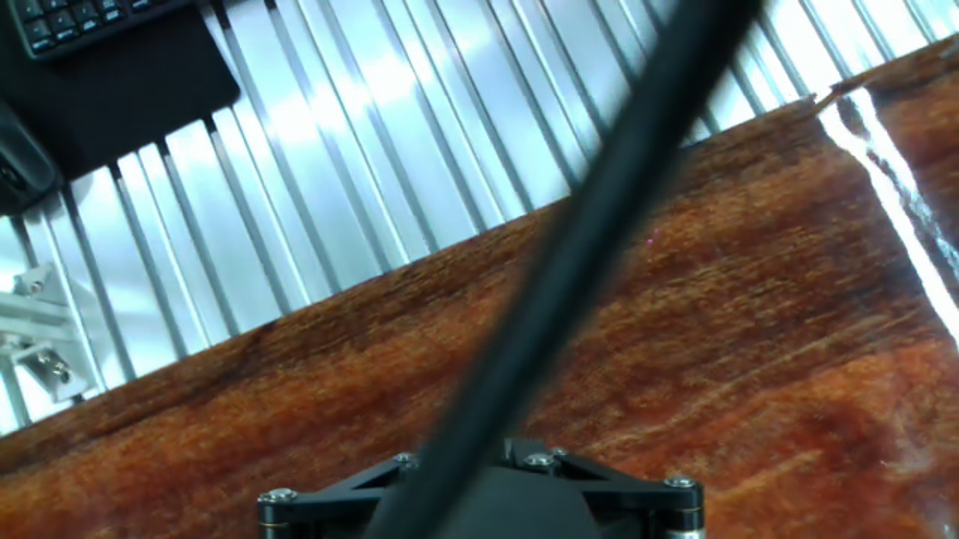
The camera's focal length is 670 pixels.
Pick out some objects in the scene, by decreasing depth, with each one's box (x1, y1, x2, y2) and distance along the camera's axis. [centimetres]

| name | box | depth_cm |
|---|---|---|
| black mouse pad | [0, 0, 238, 178] | 53.2 |
| black computer mouse | [0, 100, 63, 216] | 49.6 |
| metal bracket | [0, 264, 93, 403] | 45.9 |

